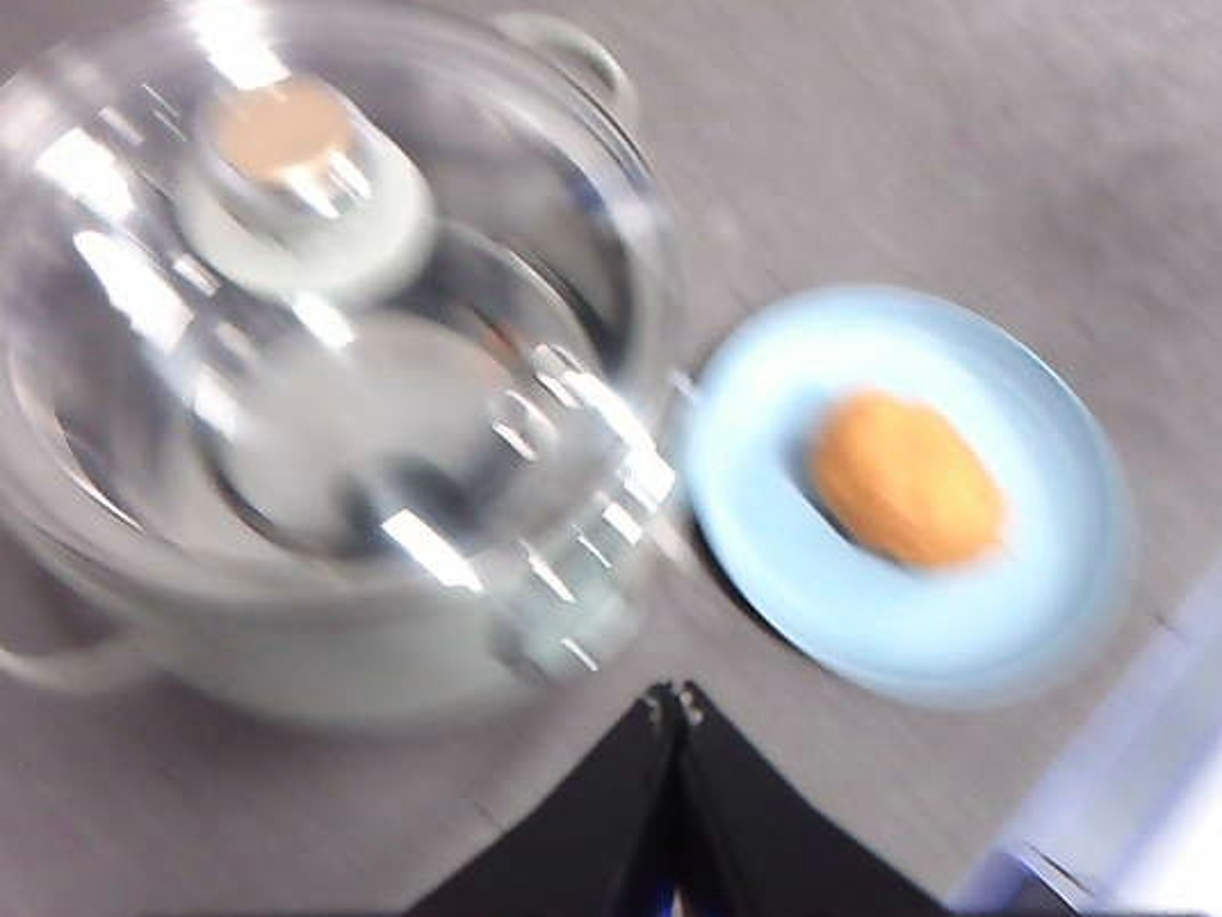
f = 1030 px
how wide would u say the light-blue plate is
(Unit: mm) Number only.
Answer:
220
